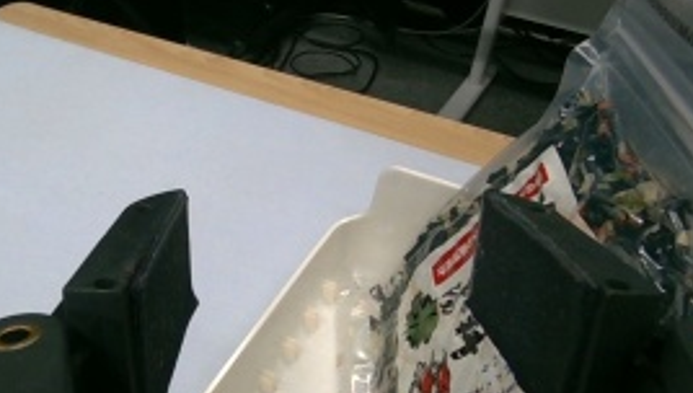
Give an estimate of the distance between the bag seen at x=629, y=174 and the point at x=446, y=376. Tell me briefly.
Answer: Estimated: 10.9 cm.
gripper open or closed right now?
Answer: The gripper is open, with a wide gap between its two fingers.
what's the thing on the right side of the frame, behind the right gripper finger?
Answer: It's a clear plastic bag full of dark, mixed-colour bits with a printed label on it.
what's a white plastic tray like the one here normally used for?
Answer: It's normally used for holding or carrying items and keeping them together.
